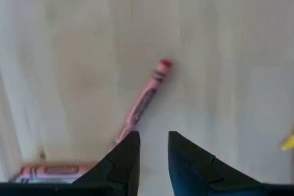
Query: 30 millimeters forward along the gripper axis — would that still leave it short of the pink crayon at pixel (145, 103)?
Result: yes
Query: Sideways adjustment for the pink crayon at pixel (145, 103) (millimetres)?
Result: left: 4
